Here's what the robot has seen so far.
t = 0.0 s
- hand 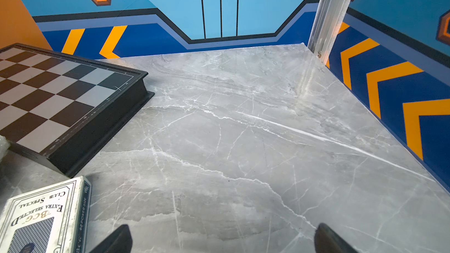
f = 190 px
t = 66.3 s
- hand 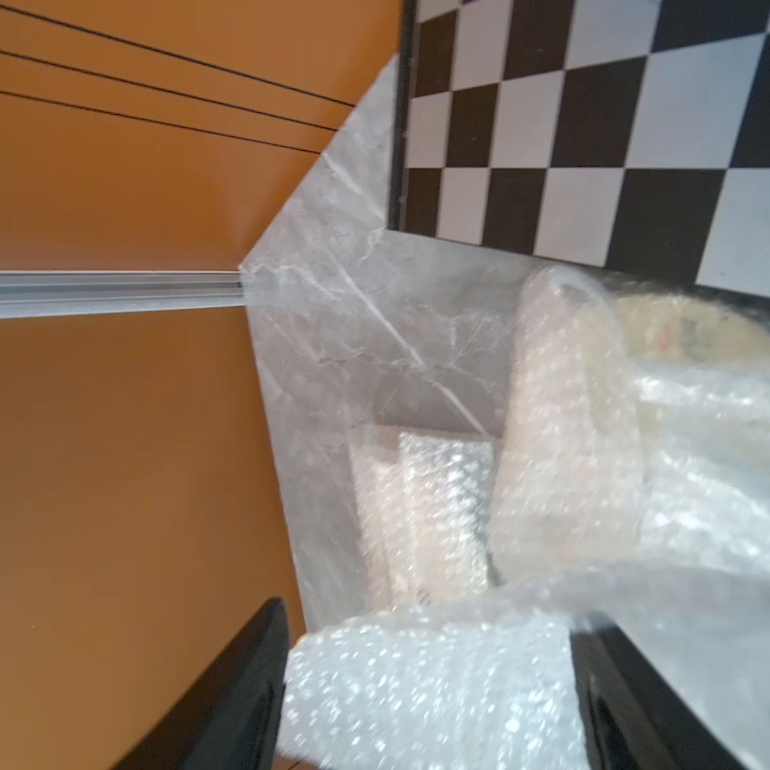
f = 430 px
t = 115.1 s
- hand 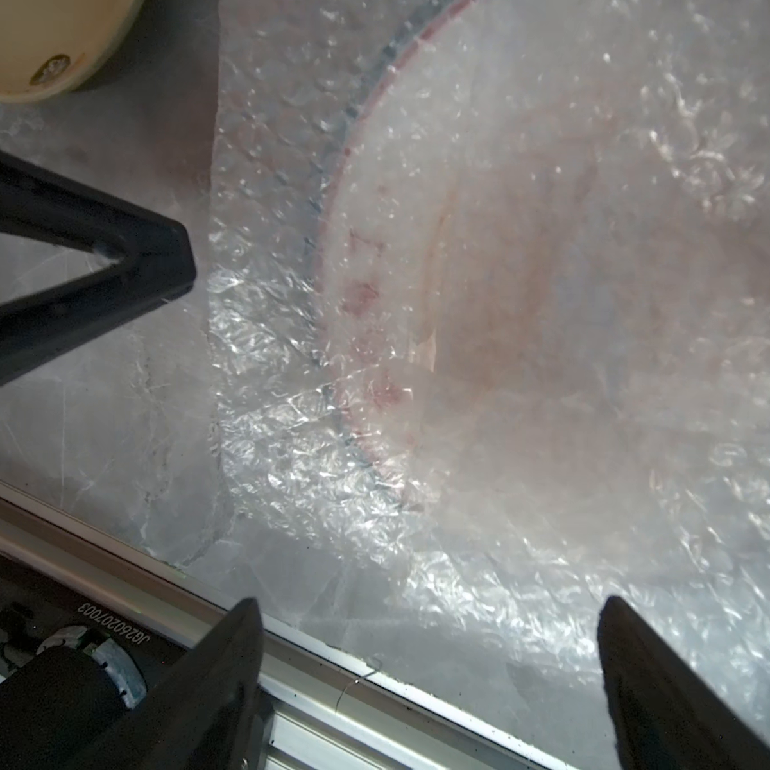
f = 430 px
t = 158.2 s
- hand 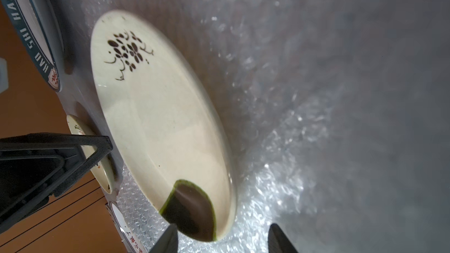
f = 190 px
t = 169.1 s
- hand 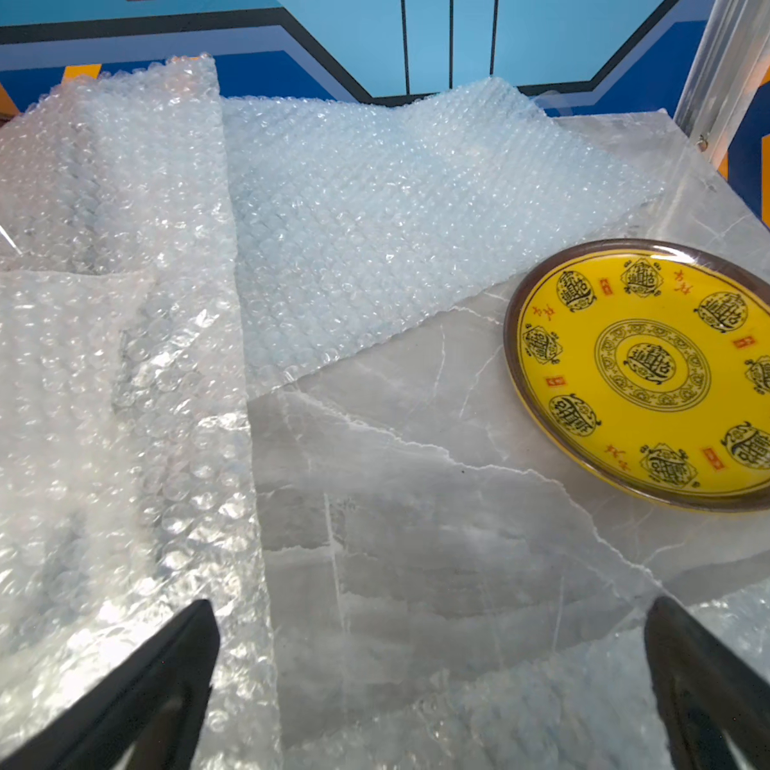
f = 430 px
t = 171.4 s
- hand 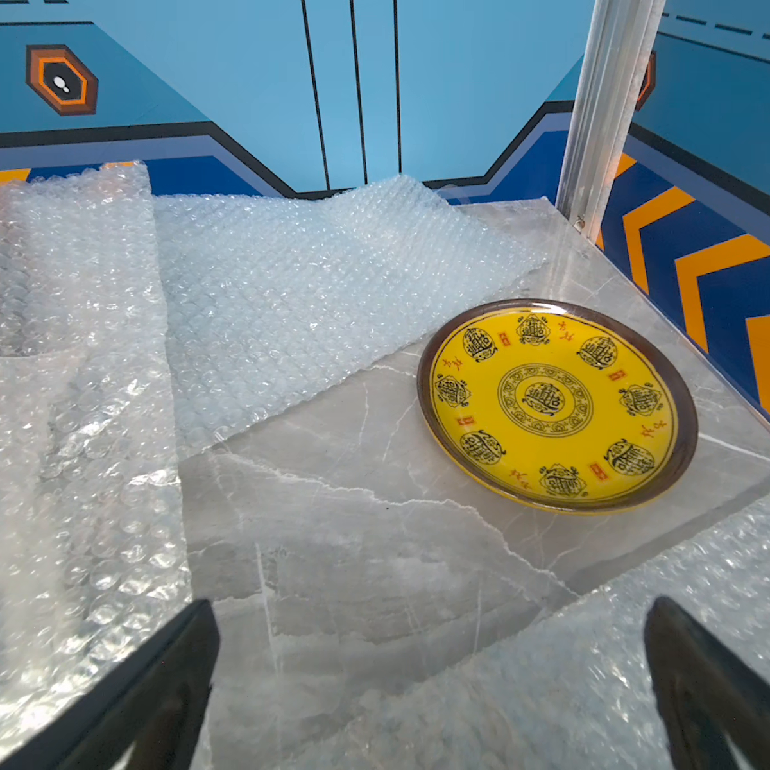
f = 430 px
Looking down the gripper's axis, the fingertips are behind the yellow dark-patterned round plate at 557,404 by 16.0 cm.
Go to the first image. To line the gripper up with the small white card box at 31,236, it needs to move 16.3 cm left.
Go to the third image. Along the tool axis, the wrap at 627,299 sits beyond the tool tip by 7.9 cm.
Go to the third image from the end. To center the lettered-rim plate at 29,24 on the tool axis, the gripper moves 31.2 cm left and 9.6 cm up.
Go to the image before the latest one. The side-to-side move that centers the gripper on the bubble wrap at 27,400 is 15.6 cm left.
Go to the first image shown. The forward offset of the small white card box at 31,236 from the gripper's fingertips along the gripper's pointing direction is 3.9 cm.
